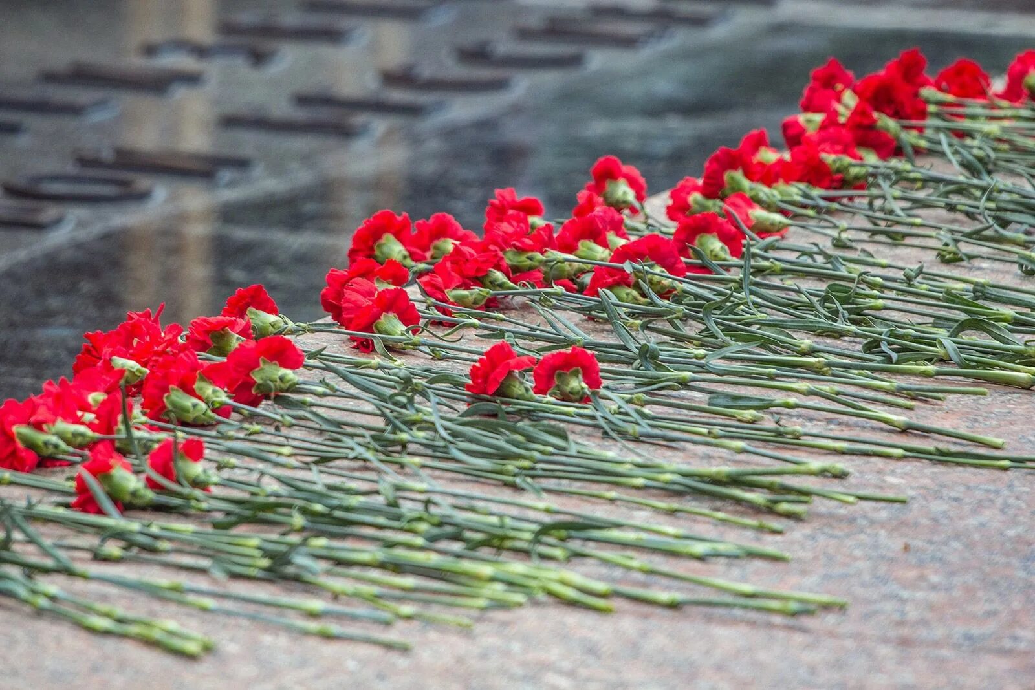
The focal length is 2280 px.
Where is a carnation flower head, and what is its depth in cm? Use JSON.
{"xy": [567, 374], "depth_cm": 206.3}
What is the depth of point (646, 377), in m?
2.14
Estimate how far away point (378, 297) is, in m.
2.23
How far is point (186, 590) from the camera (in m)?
1.76
